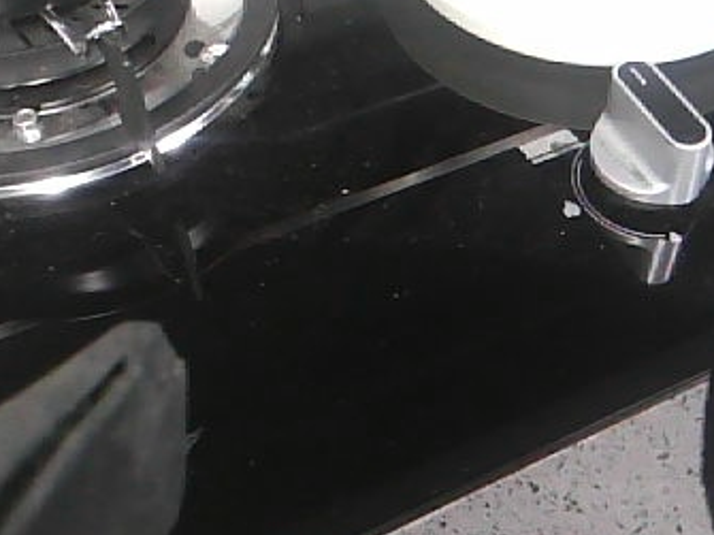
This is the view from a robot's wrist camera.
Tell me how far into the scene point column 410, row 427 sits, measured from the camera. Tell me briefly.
About 11.8 in.
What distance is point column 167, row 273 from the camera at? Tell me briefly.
13.3 in, roughly.
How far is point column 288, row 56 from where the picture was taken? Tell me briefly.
About 15.5 in from the camera.
